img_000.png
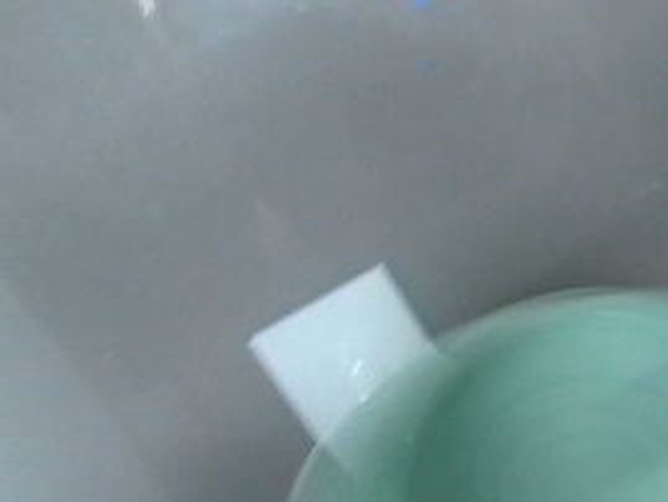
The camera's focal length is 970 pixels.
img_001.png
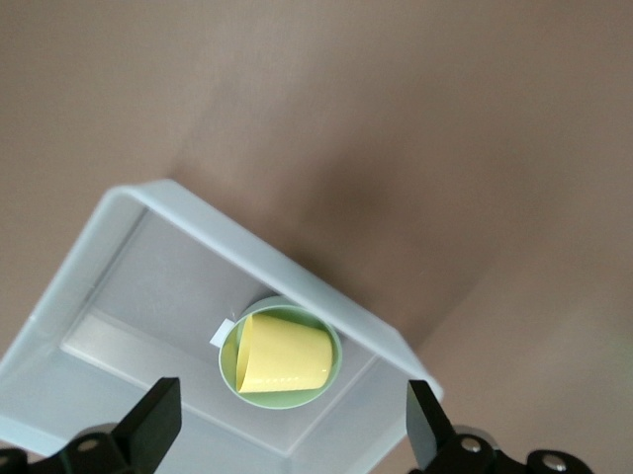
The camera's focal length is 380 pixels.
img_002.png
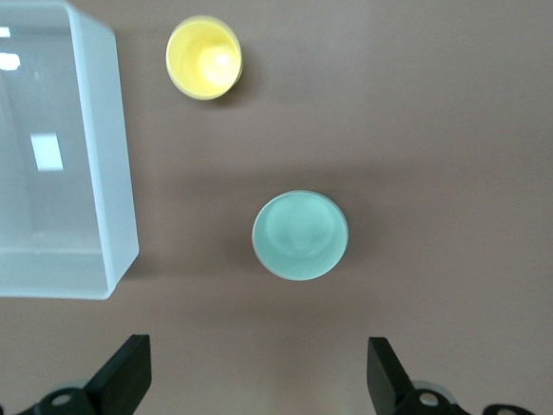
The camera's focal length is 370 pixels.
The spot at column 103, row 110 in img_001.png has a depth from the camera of 33.0cm.
